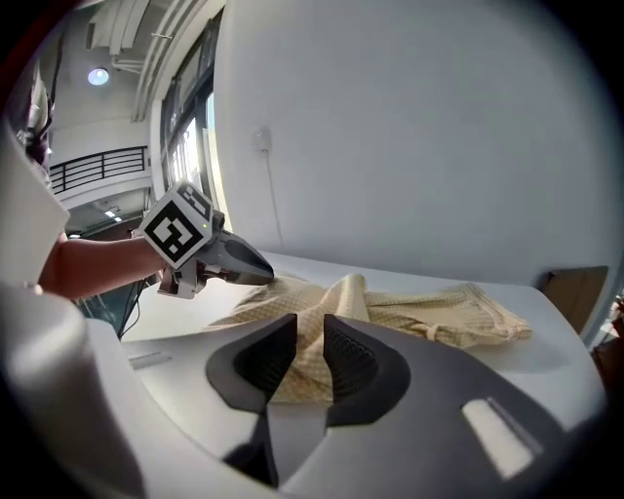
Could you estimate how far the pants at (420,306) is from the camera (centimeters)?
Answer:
Around 21.1 centimetres.
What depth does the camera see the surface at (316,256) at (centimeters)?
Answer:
58.5 centimetres.
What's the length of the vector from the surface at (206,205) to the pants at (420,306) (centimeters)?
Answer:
Best guess: 36.7 centimetres.
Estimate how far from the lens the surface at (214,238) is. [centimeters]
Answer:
It's about 18.2 centimetres away.
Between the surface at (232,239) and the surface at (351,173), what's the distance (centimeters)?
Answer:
Straight line: 37.9 centimetres.
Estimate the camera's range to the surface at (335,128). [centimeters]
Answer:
Somewhere near 39.0 centimetres.
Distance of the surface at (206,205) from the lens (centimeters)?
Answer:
Close to 16.6 centimetres.
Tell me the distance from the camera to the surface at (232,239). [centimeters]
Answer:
It's about 22.4 centimetres away.
